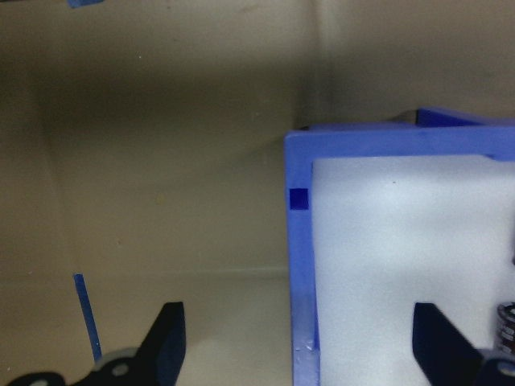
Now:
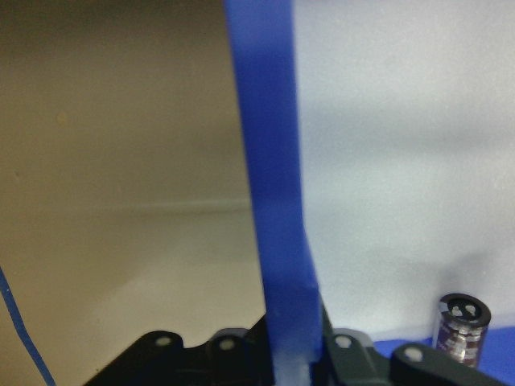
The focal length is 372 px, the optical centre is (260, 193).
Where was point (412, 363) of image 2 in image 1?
on the gripper
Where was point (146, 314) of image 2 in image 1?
[217, 370]
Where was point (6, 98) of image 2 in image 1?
[123, 173]
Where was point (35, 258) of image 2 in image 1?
[127, 310]
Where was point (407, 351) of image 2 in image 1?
on the gripper
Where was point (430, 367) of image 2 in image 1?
on the gripper
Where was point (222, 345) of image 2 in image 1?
on the gripper
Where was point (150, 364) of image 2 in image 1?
on the gripper
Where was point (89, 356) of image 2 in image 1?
out of view
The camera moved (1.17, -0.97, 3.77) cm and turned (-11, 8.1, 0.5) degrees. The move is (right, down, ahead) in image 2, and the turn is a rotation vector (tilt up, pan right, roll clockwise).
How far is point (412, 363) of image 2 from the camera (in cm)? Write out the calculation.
Match in image 1: it moves with the camera, so can't triangulate
Estimated depth ≈ 10.0 cm
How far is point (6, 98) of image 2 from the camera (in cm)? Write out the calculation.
Match in image 1: (123, 173)
Lens distortion: small
With the camera's turn undone = (123, 173) rotated by (11, -8.1, -0.5) degrees = (54, 97)
Shift in x = 54 − 6 = 48 px
Pixels from centre = 54 − 260 = -206 px
Depth = (focal length × move right − pixels from centre × move ahead) ÷ shift = (372 × 1.17 − (-206) × 3.77) ÷ 48 = (435.24 − (-776.62)) ÷ 48 = 1211.86 ÷ 48 = 25.2 cm
